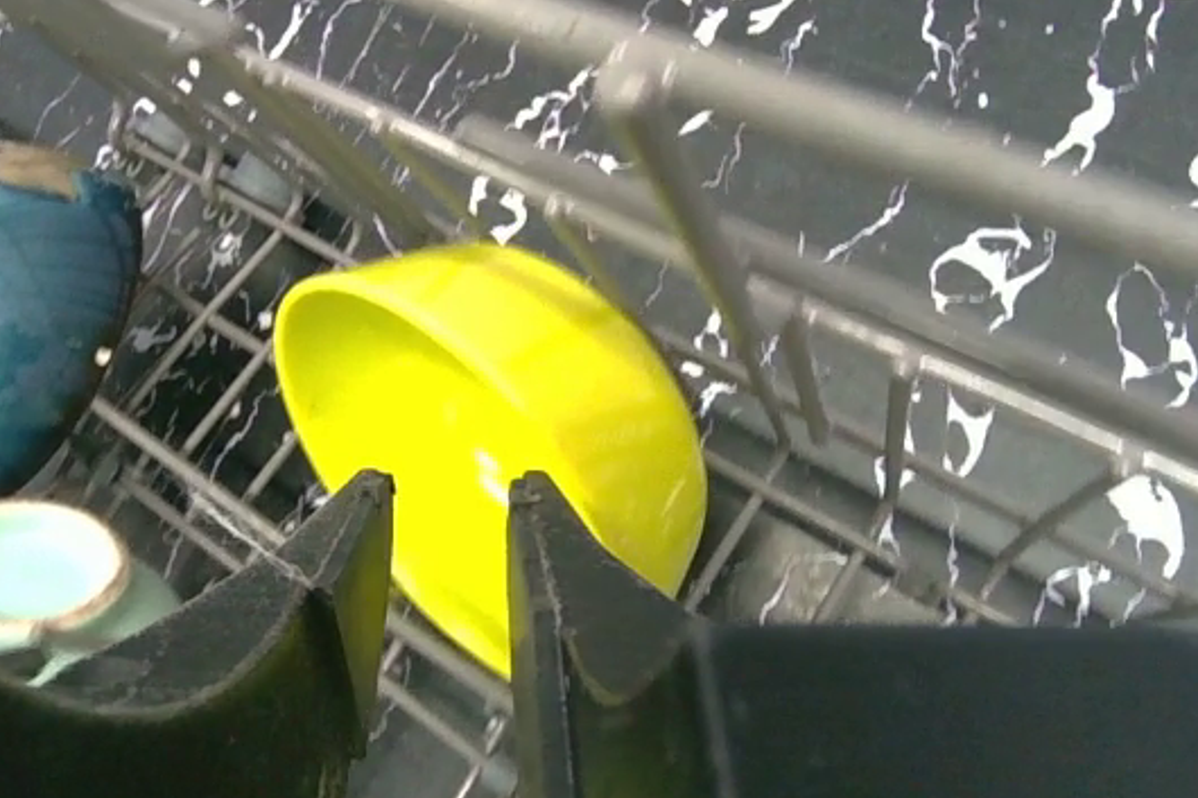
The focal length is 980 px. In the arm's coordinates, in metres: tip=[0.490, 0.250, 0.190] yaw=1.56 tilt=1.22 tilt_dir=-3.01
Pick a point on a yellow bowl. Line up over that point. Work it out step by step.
Yellow bowl: pixel (543, 371)
Spot straight below the gripper: (655, 598)
Error right in the image: about 0.008 m (measured parallel to the ground, though from here the point appears left of the landing spot)
Error up in the image: about 0.027 m
Image right, in the arm's axes = (cos(yaw), sin(yaw)) = (cos(1.56), sin(1.56)) = (0.011, 1.000)
Image up, in the arm's axes = (-sin(yaw), cos(yaw)) = (-1.000, 0.011)
Move = error right * image right + error up * image up = 0.008 * (0.011, 1.000) + 0.027 * (-1.000, 0.011) = (-0.027, 0.008) m
New position = tip + move = (0.490, 0.250) + (-0.027, 0.008) = (0.463, 0.258) m
Length of the move = sqrt((-0.027)^2 + 0.008^2) = 0.028 m
Already lined up (within 0.02 m)? 0.028 >= 0.02, so no
